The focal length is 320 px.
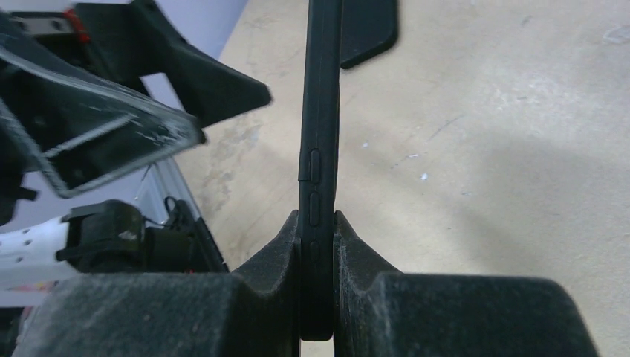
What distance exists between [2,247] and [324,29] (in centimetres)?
42.9

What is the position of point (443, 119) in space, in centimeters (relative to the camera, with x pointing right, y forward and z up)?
(10.0, 26.1, 5.2)

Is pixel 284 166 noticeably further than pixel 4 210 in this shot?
Yes

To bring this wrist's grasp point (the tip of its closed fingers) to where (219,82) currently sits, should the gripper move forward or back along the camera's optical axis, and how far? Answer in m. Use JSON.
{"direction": "forward", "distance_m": 0.078}

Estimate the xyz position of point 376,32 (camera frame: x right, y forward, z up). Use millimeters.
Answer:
(55, 320, 151)

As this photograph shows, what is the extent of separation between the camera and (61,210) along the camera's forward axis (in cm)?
61.0

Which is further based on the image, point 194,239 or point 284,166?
point 194,239

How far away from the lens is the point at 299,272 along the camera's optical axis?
0.100 m

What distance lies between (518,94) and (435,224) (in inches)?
4.33

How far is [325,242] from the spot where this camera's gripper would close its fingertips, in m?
0.047

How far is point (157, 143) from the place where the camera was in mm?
155

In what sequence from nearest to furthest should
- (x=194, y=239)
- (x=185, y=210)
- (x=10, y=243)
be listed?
(x=10, y=243)
(x=194, y=239)
(x=185, y=210)

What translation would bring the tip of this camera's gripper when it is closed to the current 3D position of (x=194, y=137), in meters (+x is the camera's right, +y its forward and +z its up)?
(-0.057, 0.000, 0.036)

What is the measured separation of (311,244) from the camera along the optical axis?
0.103 m

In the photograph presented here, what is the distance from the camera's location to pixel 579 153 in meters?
0.196

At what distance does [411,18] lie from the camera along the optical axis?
12.15 inches

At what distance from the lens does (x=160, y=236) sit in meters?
0.424

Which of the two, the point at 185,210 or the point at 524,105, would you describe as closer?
the point at 524,105

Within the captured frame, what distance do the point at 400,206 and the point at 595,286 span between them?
13.2 cm

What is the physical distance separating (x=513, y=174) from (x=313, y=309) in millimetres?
184

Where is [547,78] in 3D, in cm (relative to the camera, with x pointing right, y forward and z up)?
(15.4, 21.7, 7.2)

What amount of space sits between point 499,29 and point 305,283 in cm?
25.5

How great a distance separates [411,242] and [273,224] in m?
0.174

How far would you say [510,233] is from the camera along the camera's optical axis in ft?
0.690

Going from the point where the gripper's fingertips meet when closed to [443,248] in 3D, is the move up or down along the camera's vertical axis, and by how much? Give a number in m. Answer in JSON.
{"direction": "down", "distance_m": 0.033}

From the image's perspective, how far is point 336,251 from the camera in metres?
0.102

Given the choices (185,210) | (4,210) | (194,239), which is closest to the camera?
(4,210)
